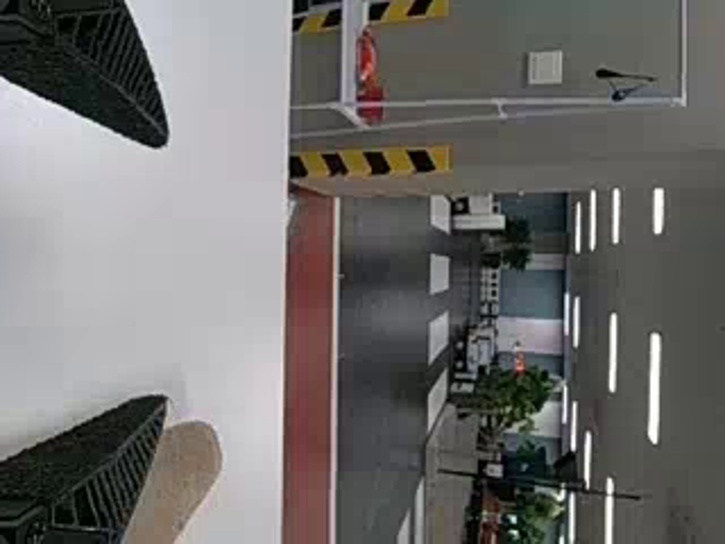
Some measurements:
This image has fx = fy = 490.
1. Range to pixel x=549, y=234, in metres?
around 13.60 meters
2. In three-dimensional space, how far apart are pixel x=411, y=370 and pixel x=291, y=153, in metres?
around 3.80 meters
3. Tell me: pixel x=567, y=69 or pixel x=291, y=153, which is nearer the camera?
pixel x=567, y=69
